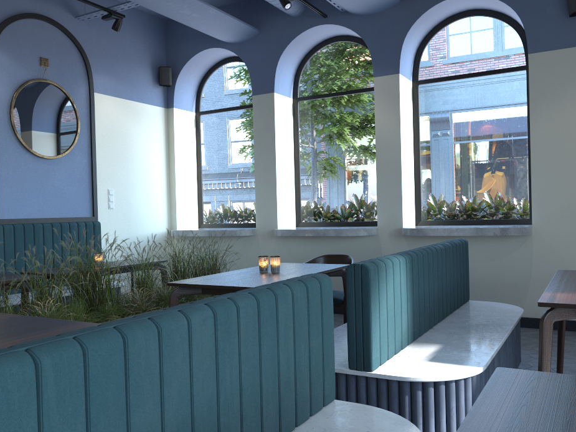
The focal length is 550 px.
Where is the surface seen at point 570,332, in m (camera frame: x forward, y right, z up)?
(5.21, 2.66, -1.09)

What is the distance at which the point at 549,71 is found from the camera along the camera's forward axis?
5.31 m

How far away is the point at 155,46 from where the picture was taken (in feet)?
24.5

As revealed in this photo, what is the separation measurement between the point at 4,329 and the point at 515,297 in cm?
474

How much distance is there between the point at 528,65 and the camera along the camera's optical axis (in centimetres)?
584

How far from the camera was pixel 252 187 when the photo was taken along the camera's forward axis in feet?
24.9

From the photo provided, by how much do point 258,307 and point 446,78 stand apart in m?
5.26

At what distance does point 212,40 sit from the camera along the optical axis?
23.8 ft

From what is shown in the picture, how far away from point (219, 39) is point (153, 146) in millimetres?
1654

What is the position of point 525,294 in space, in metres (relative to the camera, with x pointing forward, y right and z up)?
(5.45, 2.34, -0.78)

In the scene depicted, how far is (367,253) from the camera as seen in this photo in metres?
6.25

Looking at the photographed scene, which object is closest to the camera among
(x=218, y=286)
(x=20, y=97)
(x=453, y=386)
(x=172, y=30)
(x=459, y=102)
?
(x=453, y=386)

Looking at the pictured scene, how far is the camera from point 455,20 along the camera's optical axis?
20.4 feet

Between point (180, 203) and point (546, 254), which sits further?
point (180, 203)

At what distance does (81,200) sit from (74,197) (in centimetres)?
10

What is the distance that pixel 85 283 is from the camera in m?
3.72

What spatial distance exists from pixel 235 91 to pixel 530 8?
387 cm

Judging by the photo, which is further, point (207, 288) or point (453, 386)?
point (207, 288)

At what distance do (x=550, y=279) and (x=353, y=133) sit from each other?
9.23 ft

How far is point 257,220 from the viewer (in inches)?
274

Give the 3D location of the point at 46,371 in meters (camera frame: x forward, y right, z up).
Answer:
(1.05, -0.46, -0.30)

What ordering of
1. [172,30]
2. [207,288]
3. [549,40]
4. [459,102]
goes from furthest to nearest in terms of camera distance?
[172,30] → [459,102] → [549,40] → [207,288]

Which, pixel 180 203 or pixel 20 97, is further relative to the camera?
pixel 180 203
